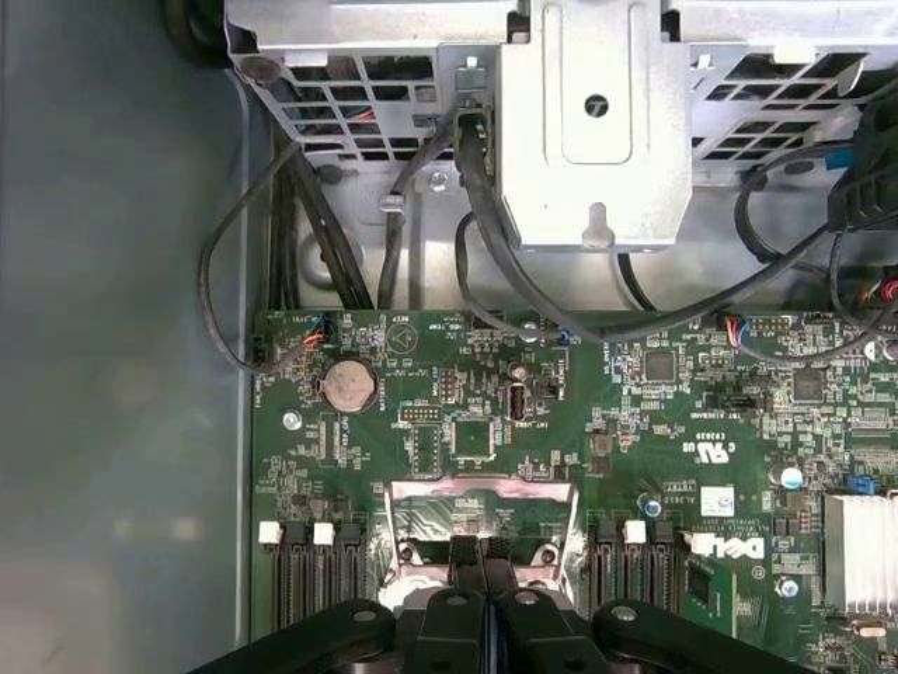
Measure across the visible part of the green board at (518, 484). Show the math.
Real span ≈ 22.4 cm
Endpoints: (254, 473), (821, 498)
Span in the image = √((821 - 254)² + (498 - 473)²) = 568 px
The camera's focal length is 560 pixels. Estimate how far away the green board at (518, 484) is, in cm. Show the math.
Distance from the camera = focal length × real span / span in the image = 560 × 22.4 / 568 = 22.1 cm
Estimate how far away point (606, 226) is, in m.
0.142
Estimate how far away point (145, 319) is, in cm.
15.2
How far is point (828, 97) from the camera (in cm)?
17.3
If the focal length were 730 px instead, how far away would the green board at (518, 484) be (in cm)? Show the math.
Distance from the camera = focal length × real span / span in the image = 730 × 22.4 / 568 = 28.8 cm
